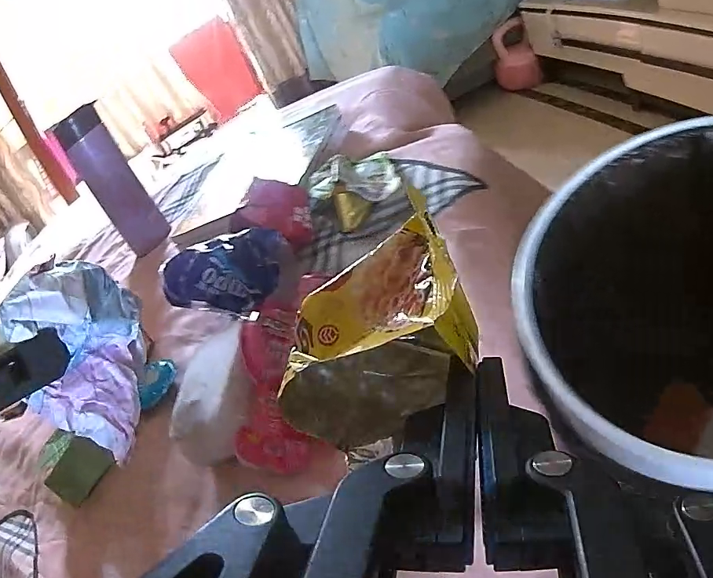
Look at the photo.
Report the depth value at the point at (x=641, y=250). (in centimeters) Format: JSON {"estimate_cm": 23.6}
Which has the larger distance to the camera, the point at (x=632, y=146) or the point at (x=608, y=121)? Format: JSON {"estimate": "point at (x=608, y=121)"}
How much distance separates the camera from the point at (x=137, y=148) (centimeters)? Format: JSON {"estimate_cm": 349.8}
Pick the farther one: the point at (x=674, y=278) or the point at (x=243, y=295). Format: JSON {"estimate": "point at (x=243, y=295)"}
